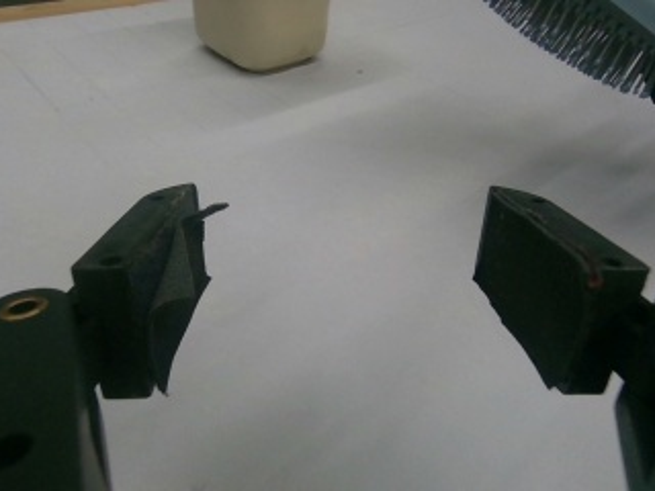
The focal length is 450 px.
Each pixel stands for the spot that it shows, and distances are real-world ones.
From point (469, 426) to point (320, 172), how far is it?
147 millimetres

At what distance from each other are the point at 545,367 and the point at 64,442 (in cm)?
8.2

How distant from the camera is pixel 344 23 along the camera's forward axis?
0.421m

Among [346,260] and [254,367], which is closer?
[254,367]

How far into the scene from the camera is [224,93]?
297 mm

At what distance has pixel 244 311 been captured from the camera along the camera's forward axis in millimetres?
171

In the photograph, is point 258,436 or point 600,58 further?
point 600,58

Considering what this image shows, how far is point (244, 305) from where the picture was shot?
173 mm

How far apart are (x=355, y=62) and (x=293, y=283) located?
0.789ft

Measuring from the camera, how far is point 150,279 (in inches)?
3.17

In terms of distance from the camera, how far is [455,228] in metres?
0.223

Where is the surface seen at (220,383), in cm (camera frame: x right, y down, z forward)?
(-3.6, 4.6, 14.9)

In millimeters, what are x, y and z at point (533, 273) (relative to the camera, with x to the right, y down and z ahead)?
(41, 6, 90)

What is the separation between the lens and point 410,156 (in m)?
0.266

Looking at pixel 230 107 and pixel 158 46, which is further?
pixel 158 46

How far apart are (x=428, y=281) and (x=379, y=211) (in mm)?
48

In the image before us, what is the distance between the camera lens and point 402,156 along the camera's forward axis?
265 mm

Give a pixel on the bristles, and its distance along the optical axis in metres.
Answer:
(592,39), 0.194 metres
